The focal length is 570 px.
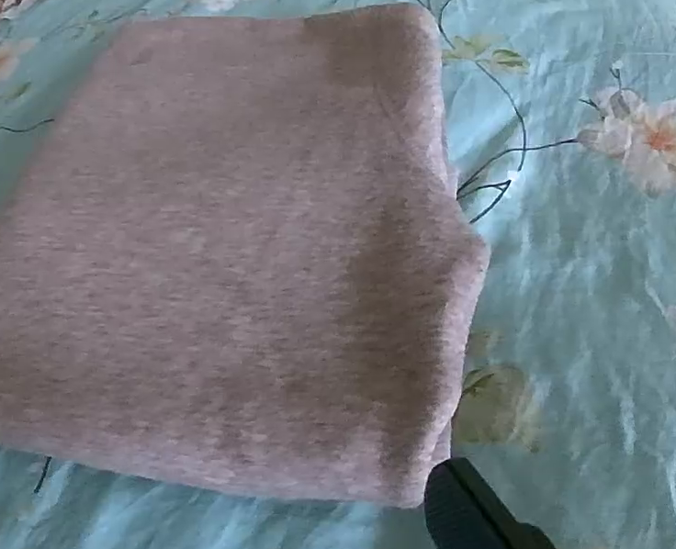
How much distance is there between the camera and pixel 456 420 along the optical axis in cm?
21.0

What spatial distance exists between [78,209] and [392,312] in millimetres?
145

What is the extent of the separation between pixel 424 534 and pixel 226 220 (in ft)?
0.461

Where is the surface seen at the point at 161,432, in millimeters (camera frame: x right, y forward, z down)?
(-56, 173, 52)

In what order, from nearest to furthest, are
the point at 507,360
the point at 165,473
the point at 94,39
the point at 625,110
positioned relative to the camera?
the point at 165,473 → the point at 507,360 → the point at 625,110 → the point at 94,39

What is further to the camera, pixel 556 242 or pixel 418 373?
pixel 556 242

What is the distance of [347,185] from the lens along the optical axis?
9.08 inches

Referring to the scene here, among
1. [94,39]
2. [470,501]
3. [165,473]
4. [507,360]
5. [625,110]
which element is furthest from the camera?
[94,39]

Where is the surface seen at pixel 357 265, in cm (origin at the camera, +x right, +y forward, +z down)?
(0.7, 20.5, -0.3)

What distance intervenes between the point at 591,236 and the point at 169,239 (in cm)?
20.0

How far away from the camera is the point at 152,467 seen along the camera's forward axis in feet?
0.563

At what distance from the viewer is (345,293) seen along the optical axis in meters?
0.198

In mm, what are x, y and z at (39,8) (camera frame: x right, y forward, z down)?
(-301, 501, -295)

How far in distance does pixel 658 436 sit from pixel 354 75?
21.8cm

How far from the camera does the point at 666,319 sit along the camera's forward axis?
0.717ft

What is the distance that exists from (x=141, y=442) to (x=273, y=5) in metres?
0.387

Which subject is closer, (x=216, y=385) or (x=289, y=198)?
(x=216, y=385)

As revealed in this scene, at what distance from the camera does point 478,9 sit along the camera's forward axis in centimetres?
41.2

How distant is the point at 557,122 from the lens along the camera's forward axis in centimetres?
33.0

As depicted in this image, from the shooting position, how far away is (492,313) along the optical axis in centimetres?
24.1

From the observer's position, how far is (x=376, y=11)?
1.052ft

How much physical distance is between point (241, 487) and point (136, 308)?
7.7 centimetres

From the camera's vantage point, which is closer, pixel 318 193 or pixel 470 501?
pixel 470 501
